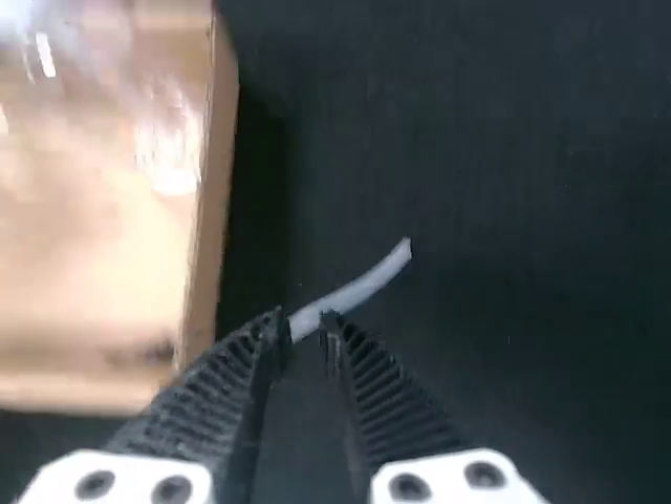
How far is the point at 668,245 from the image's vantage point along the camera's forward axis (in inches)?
8.11

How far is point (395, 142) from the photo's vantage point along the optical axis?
21.1 centimetres

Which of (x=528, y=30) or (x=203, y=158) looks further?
(x=528, y=30)

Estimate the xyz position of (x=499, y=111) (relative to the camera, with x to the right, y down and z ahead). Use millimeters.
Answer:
(75, -59, 212)

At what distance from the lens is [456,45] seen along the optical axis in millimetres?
215

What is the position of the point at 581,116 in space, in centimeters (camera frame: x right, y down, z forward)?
(11.1, -5.7, 21.1)

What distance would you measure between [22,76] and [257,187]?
115 millimetres

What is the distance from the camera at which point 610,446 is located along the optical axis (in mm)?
200

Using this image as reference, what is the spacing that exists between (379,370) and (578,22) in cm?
19.5

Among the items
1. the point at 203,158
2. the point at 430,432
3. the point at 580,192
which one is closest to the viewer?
the point at 430,432

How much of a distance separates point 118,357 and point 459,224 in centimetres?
15.7

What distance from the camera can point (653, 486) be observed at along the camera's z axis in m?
0.199

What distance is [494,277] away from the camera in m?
0.206

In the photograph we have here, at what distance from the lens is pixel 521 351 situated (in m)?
0.203

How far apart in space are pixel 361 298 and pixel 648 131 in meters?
0.146

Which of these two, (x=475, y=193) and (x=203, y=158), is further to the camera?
(x=475, y=193)

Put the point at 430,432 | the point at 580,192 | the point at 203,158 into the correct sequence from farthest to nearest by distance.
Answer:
the point at 580,192, the point at 203,158, the point at 430,432

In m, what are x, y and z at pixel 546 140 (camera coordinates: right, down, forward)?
(0.096, -0.046, 0.210)

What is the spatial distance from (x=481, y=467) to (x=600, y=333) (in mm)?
154

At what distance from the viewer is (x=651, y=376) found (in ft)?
0.664

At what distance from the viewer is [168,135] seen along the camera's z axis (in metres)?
0.211

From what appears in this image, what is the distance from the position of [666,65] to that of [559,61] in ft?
0.158
